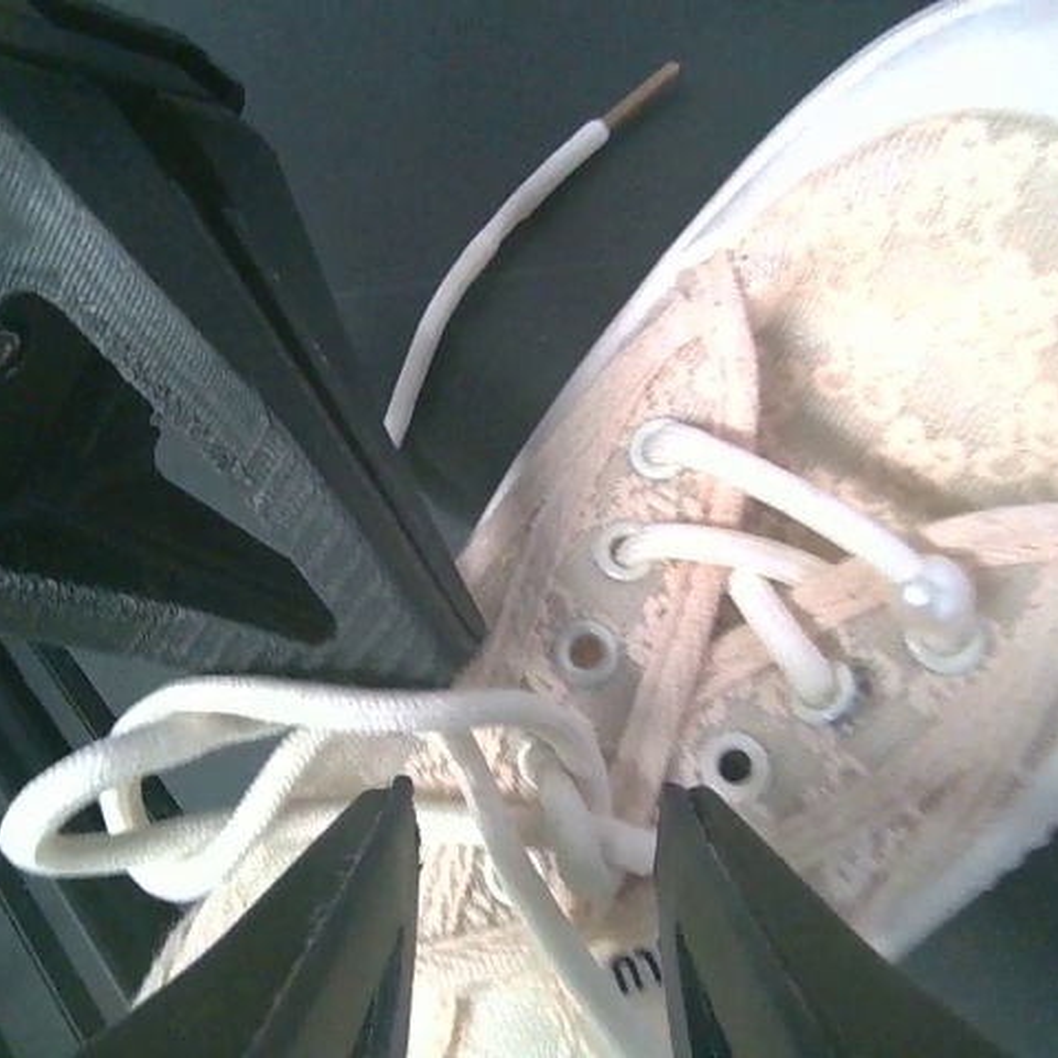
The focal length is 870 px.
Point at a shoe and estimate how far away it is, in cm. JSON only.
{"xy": [851, 549], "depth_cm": 10.5}
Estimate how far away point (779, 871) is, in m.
0.070
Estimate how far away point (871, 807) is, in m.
0.104
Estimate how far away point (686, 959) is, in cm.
8.7
